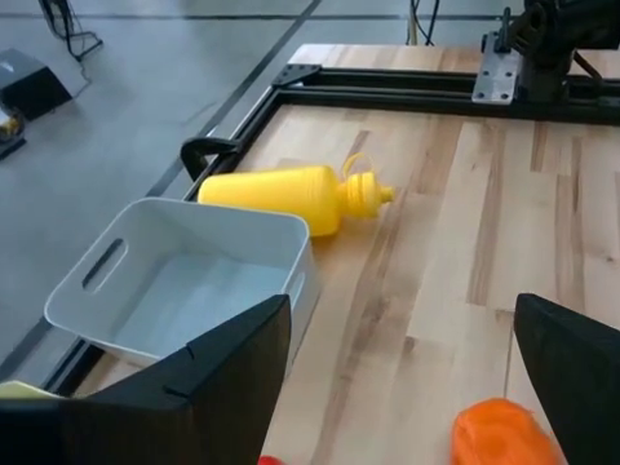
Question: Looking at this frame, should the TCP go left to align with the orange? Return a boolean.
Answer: false

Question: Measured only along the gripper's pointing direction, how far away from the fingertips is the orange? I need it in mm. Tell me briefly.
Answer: 95 millimetres or so.

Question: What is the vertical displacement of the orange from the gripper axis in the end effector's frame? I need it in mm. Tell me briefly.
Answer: Just 140 millimetres down.

